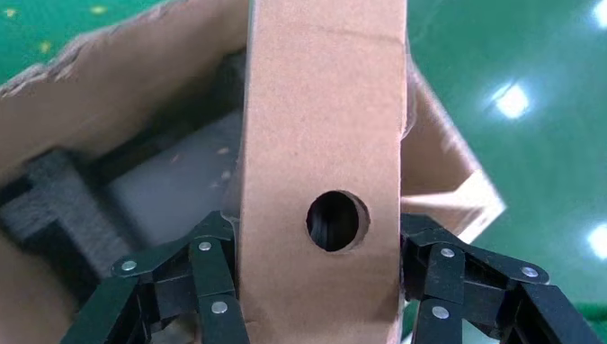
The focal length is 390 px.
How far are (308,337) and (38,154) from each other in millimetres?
442

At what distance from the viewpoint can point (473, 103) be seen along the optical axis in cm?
65.4

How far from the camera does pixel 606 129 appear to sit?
71.6cm

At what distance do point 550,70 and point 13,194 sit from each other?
0.83 meters

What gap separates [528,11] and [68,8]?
2.311 ft

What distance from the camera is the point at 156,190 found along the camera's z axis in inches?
20.94

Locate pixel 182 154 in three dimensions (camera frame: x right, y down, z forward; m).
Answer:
(-0.171, -0.024, 0.547)

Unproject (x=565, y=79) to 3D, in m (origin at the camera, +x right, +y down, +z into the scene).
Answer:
(0.455, -0.160, 0.699)

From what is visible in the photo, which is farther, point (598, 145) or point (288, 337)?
point (598, 145)

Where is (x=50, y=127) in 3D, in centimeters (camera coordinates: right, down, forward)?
(-26.3, -4.6, 39.9)

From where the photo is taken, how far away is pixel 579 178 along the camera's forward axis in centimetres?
69.7

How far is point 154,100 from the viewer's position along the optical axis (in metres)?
0.48

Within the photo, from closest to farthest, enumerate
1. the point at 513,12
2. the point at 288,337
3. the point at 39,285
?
the point at 288,337, the point at 39,285, the point at 513,12

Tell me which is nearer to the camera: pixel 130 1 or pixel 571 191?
pixel 130 1

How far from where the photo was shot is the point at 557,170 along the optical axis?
687 mm

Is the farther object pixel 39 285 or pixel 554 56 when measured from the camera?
pixel 554 56

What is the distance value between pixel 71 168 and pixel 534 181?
70.2 cm

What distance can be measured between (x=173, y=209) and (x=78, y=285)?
0.484 feet

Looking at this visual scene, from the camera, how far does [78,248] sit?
0.45 m

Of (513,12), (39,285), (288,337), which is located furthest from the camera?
(513,12)

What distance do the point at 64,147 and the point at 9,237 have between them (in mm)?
119

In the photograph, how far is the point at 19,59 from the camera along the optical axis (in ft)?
1.45

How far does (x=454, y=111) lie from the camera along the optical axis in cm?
64.6
